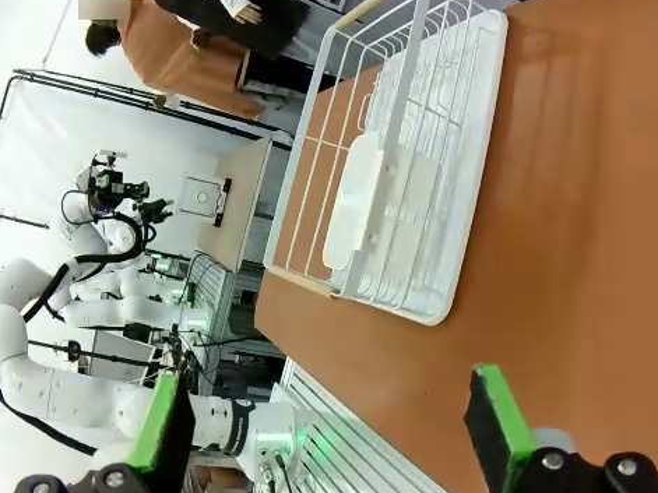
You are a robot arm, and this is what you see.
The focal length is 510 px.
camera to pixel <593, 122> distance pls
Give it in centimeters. 45.0 cm
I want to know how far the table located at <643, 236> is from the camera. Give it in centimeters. 37.5 cm
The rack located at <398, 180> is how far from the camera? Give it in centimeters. 55.5 cm
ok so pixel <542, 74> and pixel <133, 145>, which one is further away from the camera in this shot pixel <133, 145>
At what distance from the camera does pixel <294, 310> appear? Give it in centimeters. 101.5 cm
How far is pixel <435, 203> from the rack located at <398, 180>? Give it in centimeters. 5.7 cm
